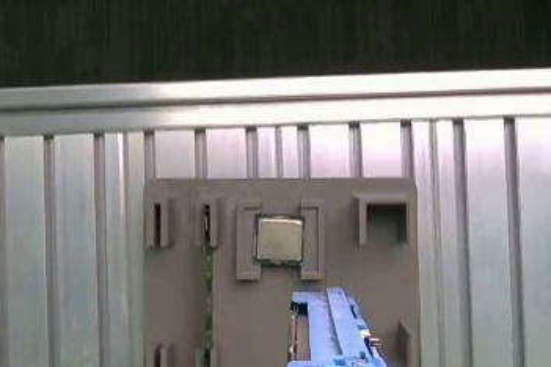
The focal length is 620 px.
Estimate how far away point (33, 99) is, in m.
0.482
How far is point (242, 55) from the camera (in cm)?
130.6
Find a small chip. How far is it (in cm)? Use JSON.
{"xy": [277, 232], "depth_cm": 45.6}
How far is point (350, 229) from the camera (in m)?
0.467
